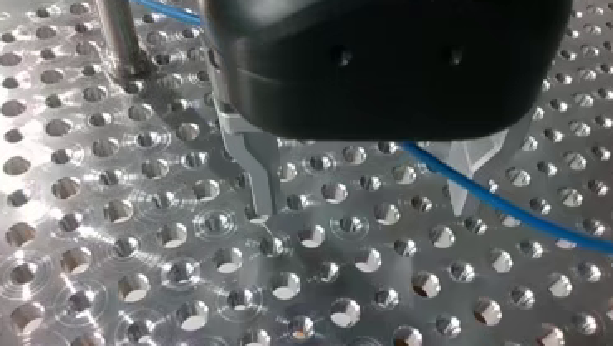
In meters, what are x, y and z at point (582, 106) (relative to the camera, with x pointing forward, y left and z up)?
(0.219, -0.122, 0.029)

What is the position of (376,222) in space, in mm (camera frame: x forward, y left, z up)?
(173, -24, -17)

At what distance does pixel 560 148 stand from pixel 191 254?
15.1 cm

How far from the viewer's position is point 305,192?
0.585 ft

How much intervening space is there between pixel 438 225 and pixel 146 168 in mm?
105

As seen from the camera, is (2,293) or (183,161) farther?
(183,161)

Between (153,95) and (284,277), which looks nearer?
(284,277)

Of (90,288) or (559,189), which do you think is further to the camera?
(559,189)

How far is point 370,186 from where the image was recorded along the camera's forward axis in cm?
18.4

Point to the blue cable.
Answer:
(542, 224)

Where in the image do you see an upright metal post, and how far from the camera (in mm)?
[115, 22], 188 mm

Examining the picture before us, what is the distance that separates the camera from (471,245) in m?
0.170

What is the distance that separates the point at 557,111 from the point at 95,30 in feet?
0.666

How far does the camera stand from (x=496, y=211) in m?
0.180

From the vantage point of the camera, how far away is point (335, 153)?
0.624 ft

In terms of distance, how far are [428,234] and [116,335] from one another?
0.102m

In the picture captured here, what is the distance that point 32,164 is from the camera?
17.7 cm

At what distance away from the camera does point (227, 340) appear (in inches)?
5.68

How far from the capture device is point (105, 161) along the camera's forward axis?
18.0cm
